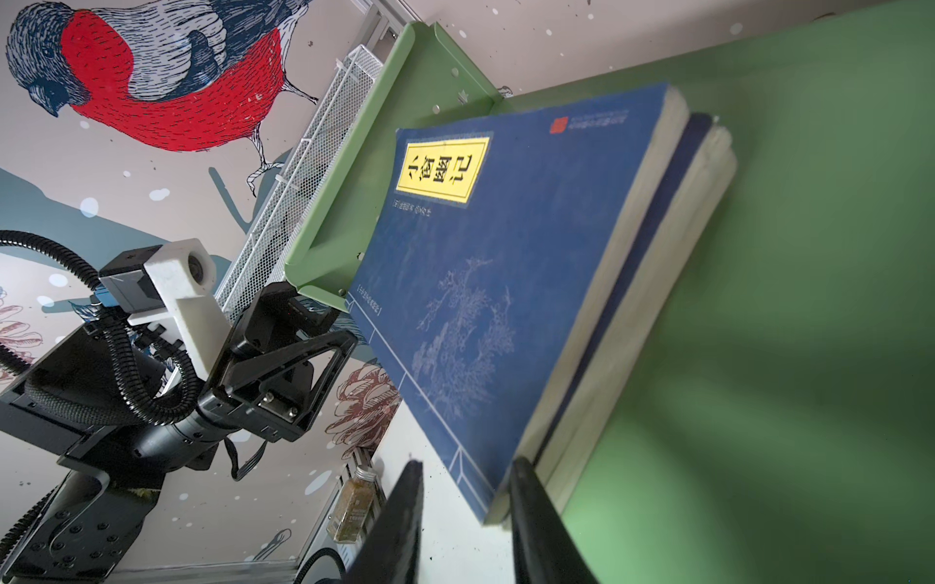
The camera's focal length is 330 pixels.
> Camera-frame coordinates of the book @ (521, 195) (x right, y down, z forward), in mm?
21, -32, 123
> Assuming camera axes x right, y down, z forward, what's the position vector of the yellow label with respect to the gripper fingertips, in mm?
-13, -113, 86
